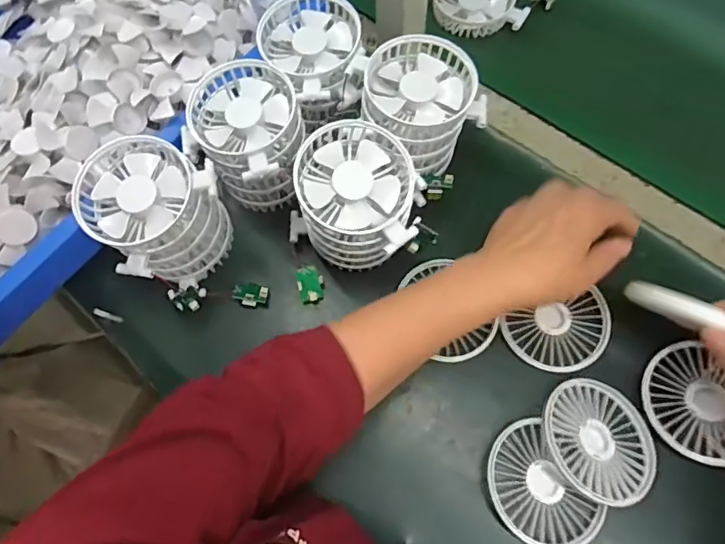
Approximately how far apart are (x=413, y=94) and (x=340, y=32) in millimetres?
98

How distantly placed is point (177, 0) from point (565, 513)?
570mm

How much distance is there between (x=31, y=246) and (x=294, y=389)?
27.4 cm

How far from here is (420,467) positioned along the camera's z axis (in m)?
0.455

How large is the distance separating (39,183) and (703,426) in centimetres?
57.9

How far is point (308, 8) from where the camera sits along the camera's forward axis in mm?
457

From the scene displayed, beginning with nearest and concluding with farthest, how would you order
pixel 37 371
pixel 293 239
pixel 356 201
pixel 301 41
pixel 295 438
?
pixel 295 438 < pixel 356 201 < pixel 301 41 < pixel 293 239 < pixel 37 371

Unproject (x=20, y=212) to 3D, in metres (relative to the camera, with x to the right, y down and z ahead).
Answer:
(-0.293, -0.052, 0.433)

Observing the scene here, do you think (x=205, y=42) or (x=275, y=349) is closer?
(x=275, y=349)

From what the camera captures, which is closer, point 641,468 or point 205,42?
point 641,468

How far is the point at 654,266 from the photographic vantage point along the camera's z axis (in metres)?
0.492

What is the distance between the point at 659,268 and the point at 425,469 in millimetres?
271

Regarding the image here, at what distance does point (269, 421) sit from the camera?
35.6 cm

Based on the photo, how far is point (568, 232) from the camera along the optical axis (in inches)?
15.29

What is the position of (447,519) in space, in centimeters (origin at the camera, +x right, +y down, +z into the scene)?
(6.3, 18.8, 44.1)

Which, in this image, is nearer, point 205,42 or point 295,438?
point 295,438

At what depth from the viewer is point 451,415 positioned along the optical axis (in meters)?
0.468

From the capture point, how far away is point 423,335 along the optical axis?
38.7cm

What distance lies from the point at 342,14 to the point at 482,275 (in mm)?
267

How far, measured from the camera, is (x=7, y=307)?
44.5 centimetres

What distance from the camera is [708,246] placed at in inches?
19.71

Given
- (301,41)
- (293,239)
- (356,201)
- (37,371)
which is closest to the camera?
(356,201)

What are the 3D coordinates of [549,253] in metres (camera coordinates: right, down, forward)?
(0.131, -0.015, 0.384)
